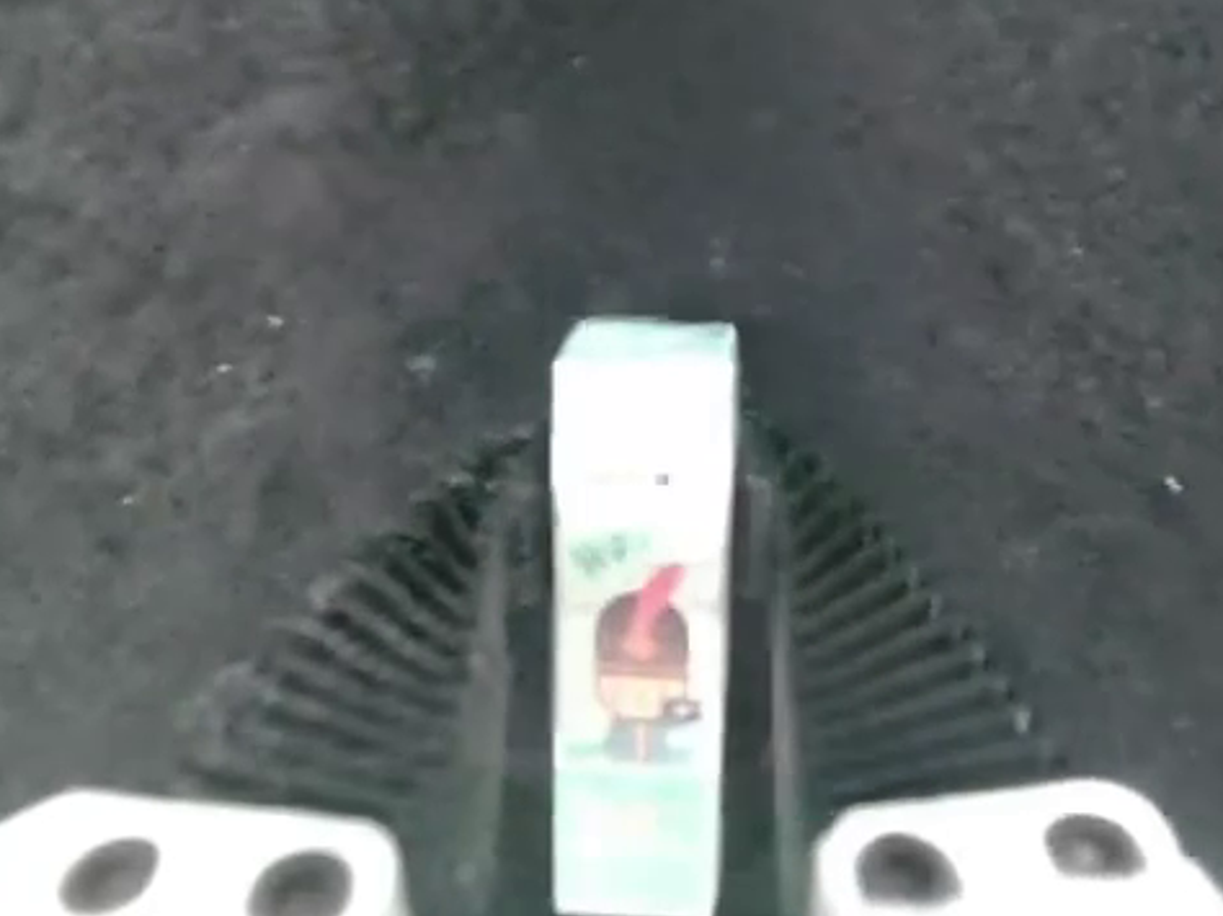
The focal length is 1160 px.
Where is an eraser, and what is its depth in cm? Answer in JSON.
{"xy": [643, 424], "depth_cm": 11.8}
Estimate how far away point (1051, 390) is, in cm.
13.9
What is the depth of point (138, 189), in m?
0.135
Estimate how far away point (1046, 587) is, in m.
0.145
